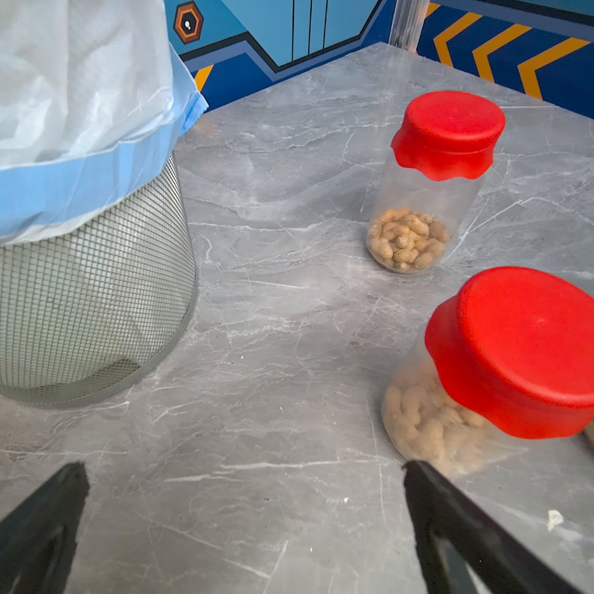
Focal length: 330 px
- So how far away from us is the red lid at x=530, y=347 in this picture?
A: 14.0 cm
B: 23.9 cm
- A: 14.0 cm
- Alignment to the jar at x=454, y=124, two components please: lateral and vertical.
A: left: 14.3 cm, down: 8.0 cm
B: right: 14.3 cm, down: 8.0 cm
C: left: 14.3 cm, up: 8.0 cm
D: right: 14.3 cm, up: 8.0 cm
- D: right: 14.3 cm, up: 8.0 cm
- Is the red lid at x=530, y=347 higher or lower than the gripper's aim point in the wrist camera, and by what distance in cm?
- up: 0.5 cm
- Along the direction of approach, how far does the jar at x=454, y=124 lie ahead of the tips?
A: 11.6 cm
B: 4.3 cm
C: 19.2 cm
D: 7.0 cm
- C: 19.2 cm
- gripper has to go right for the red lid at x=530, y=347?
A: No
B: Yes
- B: Yes
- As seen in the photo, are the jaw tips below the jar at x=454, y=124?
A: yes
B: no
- A: yes
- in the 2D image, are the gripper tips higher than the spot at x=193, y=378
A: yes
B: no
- B: no
